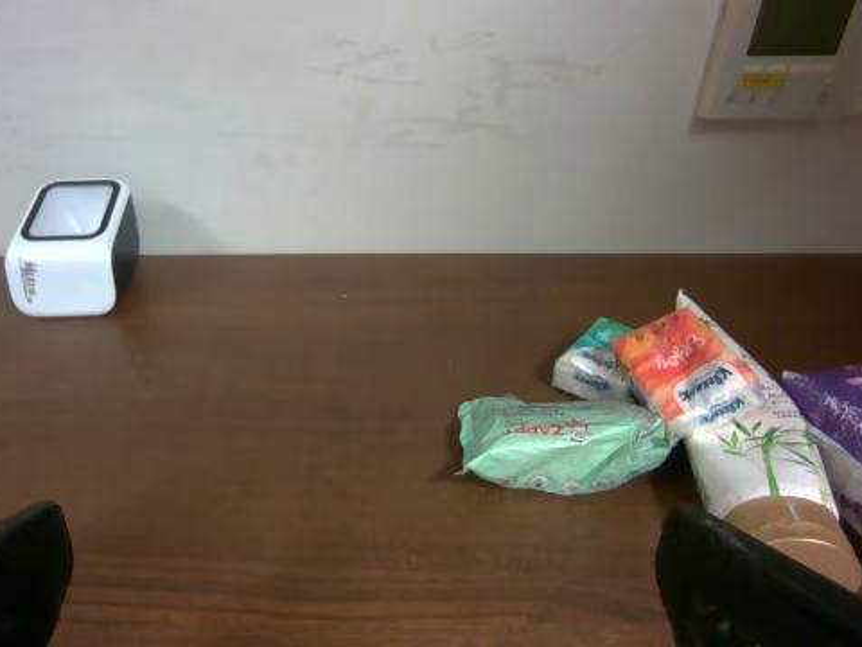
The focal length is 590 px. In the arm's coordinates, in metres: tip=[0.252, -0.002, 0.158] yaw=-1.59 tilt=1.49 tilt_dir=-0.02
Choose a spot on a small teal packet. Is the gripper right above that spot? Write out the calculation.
Small teal packet: pixel (597, 353)
Spot straight below the gripper: below the picture
Gap right in the picture ≈ 0.166 m
Gap up in the picture ≈ 0.278 m
Picture right, in the arm's axes = (cos(yaw), sin(yaw)) = (cos(-1.59), sin(-1.59)) = (-0.019, -1.000)
Picture up, in the arm's axes = (-sin(yaw), cos(yaw)) = (1.000, -0.019)
Move = gap right × picture right + gap up × picture up = 0.166 × (-0.019, -1.000) + 0.278 × (1.000, -0.019) = (0.275, -0.171) m
New position = tip + move = (0.252, -0.002) + (0.275, -0.171) = (0.527, -0.173) m
Length of the move = √(0.275² + (-0.171)²) = 0.324 m
Lined up (within 0.02 m)? 0.324 ≥ 0.02, so no
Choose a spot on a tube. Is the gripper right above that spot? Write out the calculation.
Tube: pixel (737, 448)
Spot straight below the gripper: below the picture
Gap right in the picture ≈ 0.196 m
Gap up in the picture ≈ 0.165 m
Picture right, in the arm's axes = (cos(yaw), sin(yaw)) = (cos(-1.59), sin(-1.59)) = (-0.019, -1.000)
Picture up, in the arm's axes = (-sin(yaw), cos(yaw)) = (1.000, -0.019)
Move = gap right × picture right + gap up × picture up = 0.196 × (-0.019, -1.000) + 0.165 × (1.000, -0.019) = (0.161, -0.199) m
New position = tip + move = (0.252, -0.002) + (0.161, -0.199) = (0.413, -0.201) m
Length of the move = √(0.161² + (-0.199)²) = 0.256 m
Lined up (within 0.02 m)? 0.256 ≥ 0.02, so no
